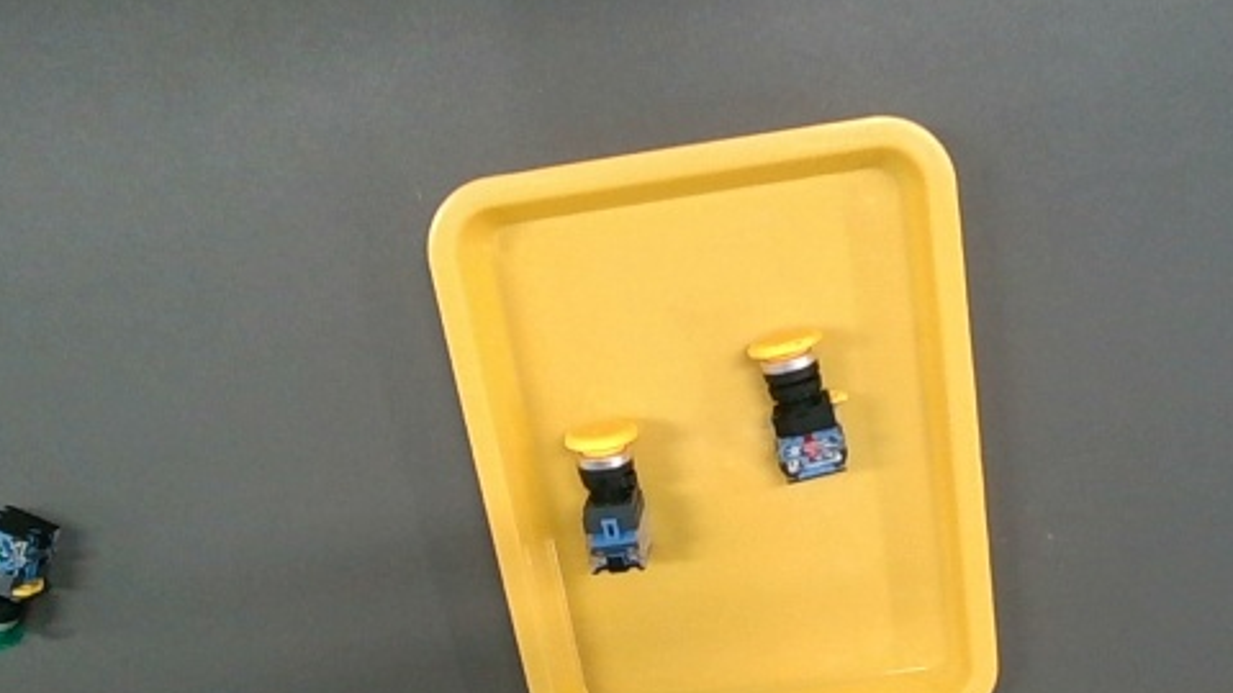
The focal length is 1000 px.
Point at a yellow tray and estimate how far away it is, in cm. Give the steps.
Location: (807, 612)
Endpoints: (482, 483), (973, 413)
Apparent span = √((973 - 482)² + (483 - 413)²) = 496 px
Physical span ≈ 26.2 cm
Depth = focal length × physical span / apparent span = 1000 × 26.2 / 496 = 52.8 cm
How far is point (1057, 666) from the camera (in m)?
0.585
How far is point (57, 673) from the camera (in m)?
0.614
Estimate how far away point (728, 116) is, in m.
0.504
